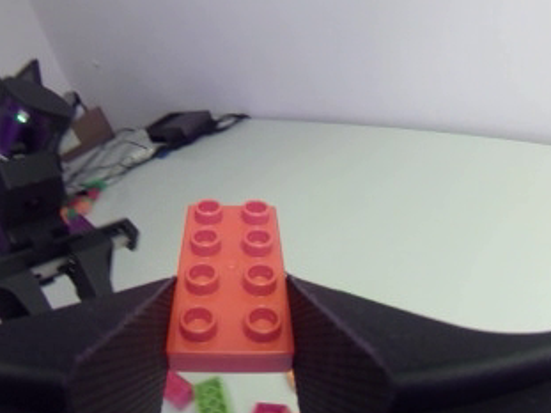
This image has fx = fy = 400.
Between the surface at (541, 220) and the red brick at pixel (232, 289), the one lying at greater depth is the surface at (541, 220).
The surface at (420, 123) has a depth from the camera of 75.2 cm.
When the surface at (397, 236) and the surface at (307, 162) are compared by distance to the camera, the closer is the surface at (397, 236).
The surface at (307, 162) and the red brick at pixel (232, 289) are 70.0 cm apart.
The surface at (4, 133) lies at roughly 25.6 cm from the camera.
